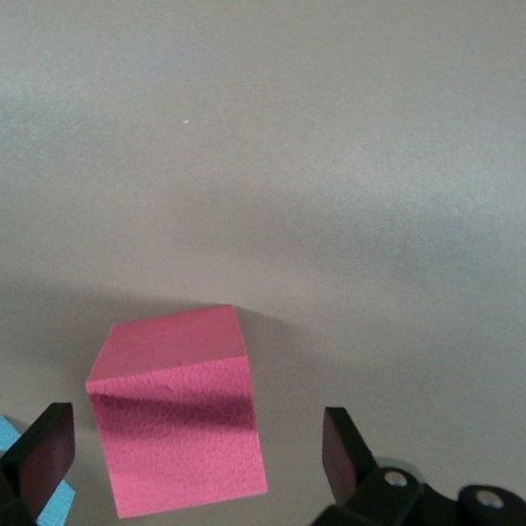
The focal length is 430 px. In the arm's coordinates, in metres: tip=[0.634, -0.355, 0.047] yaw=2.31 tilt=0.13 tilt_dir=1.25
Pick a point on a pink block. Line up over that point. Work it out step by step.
Pink block: at (179, 427)
Spot straight below the gripper: (199, 428)
Offset right in the picture ≈ -0.007 m
Offset up in the picture ≈ 0.004 m
Picture right, in the arm's axes = (cos(yaw), sin(yaw)) = (cos(2.31), sin(2.31)) = (-0.674, 0.739)
Picture up, in the arm's axes = (-sin(yaw), cos(yaw)) = (-0.739, -0.674)
Move = offset right * picture right + offset up * picture up = -0.007 * (-0.674, 0.739) + 0.004 * (-0.739, -0.674) = (0.002, -0.008) m
Target = tip + move = (0.634, -0.355) + (0.002, -0.008) = (0.636, -0.363) m
Length of the move = sqrt(0.002^2 + (-0.008)^2) = 0.008 m
Lined up to begin with (within 0.02 m)? 0.008 < 0.02, so yes
